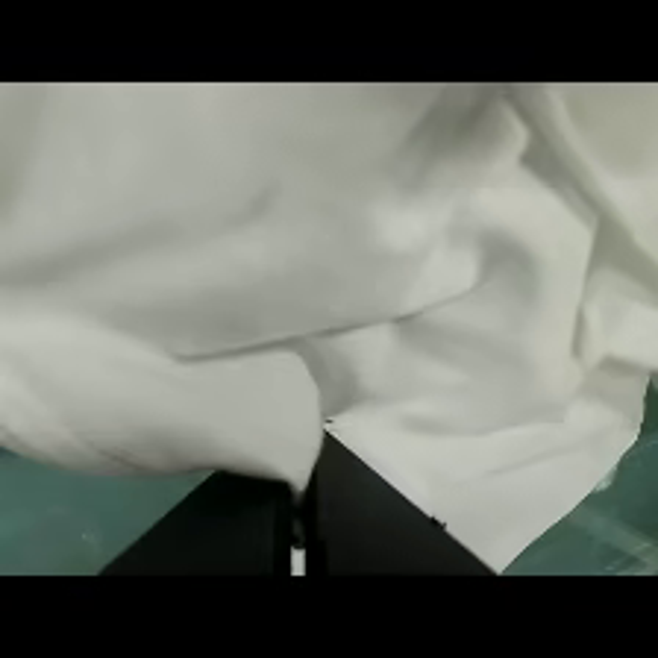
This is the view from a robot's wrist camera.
Question: Depth reading at the surface at (627, 483)? Tell me briefly.
Answer: Depth: 0.371 meters.

